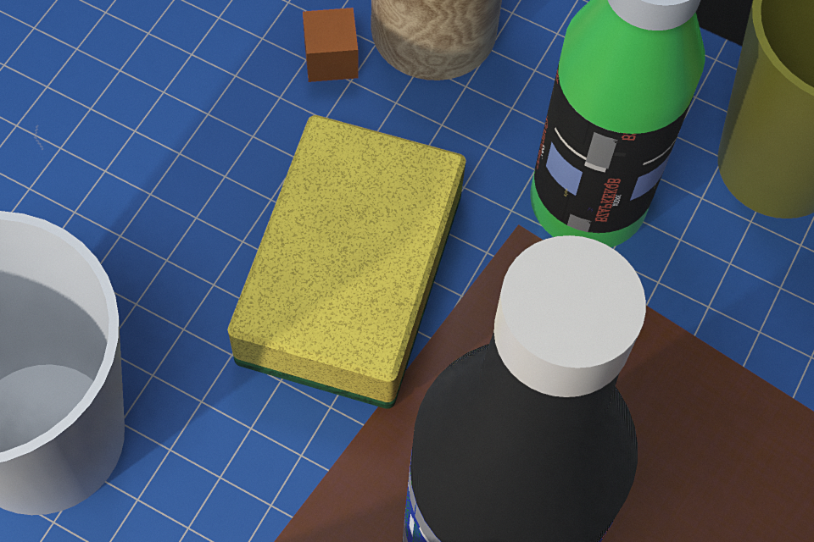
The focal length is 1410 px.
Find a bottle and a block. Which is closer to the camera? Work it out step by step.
Bottle: at (534, 408), depth: about 31.0 cm
Block: at (331, 44), depth: about 56.8 cm
Compare the depths: 31.0 < 56.8
Answer: bottle
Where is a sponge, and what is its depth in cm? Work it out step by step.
Pixel: (348, 262)
Opposite edges: (305, 385), (385, 134)
Apparent span = sqrt((385 - 305)^2 + (385 - 134)^2) = 263 px
Real span: about 10.0 cm
Depth = focal length * real span / apparent span = 1410 * 10.0 / 263 = 53.6 cm
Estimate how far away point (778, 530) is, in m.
0.509
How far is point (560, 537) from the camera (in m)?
0.358
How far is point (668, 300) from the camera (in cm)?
54.7
